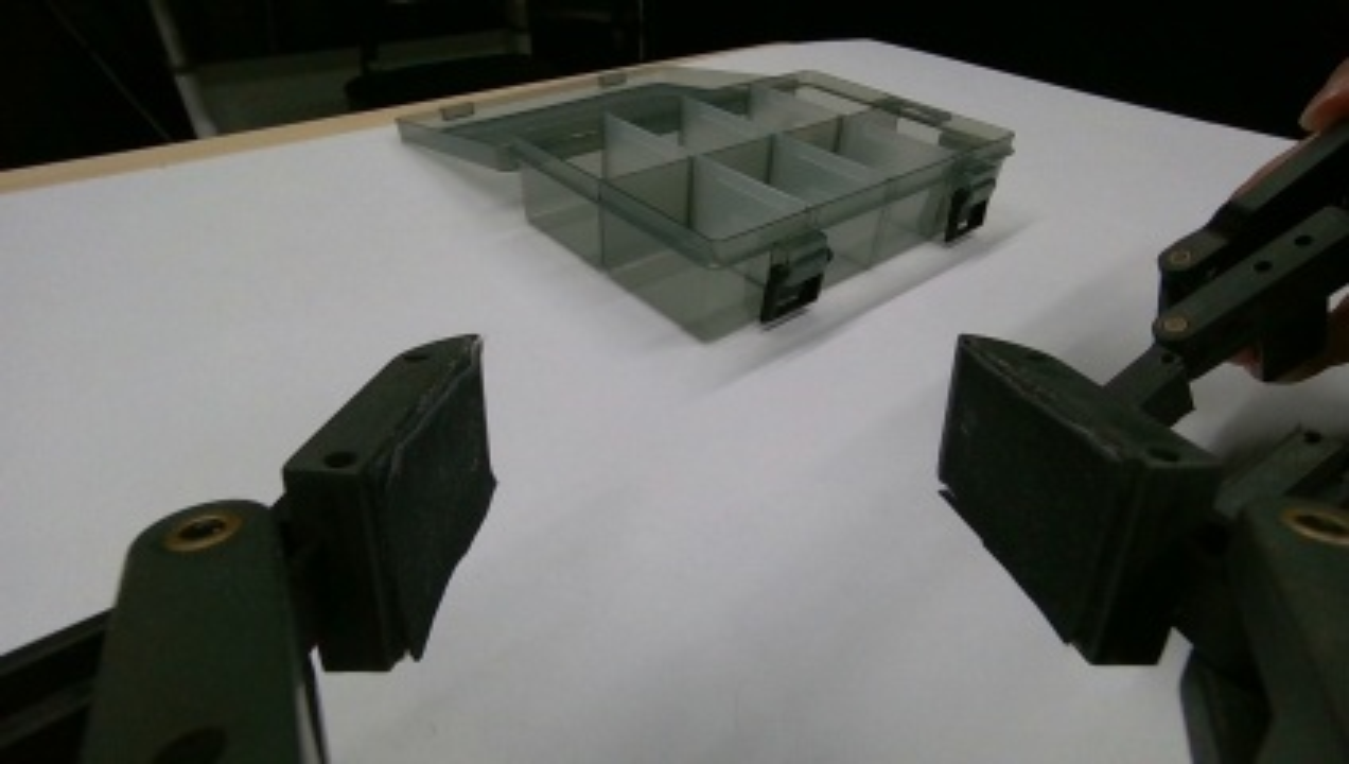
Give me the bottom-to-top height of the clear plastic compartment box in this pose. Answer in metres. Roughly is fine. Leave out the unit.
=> 0.04
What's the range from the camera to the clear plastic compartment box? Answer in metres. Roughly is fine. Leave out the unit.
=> 0.28
